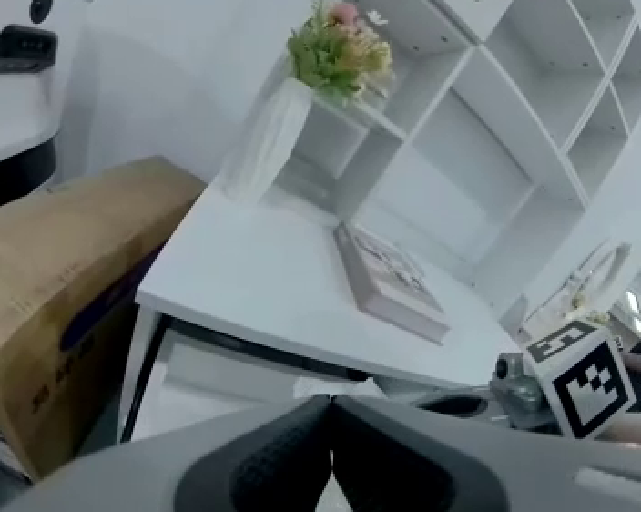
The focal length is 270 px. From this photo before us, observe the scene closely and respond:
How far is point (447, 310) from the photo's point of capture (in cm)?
61.2

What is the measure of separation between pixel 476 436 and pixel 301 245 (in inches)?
15.72

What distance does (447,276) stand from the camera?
989 millimetres

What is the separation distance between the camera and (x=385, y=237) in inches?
37.29

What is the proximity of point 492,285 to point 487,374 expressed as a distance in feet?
2.259

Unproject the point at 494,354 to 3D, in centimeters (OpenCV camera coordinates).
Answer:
(40.2, 22.7, 54.6)

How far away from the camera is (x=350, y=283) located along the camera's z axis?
42.6 centimetres

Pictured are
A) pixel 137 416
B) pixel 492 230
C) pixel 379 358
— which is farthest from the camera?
pixel 492 230

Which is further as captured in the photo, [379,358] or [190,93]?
[190,93]

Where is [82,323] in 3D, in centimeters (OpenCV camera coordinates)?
(-32.1, 8.8, 30.0)

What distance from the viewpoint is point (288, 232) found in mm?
459

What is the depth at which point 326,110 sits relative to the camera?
70.9 cm

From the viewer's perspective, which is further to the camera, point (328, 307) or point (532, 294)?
point (532, 294)

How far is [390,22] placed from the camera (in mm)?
553

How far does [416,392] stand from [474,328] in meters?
0.331

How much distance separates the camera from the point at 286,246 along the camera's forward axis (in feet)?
1.341

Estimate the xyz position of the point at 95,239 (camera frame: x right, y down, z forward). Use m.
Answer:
(-0.301, -0.024, 0.311)

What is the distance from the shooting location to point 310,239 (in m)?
0.493

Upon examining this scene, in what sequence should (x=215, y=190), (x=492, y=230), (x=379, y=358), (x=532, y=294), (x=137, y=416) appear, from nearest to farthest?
(x=137, y=416) → (x=379, y=358) → (x=215, y=190) → (x=492, y=230) → (x=532, y=294)

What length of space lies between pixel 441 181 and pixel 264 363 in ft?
2.729

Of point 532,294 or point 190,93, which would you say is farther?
point 532,294

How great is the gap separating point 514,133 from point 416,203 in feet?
1.285

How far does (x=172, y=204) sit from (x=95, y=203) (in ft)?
0.506
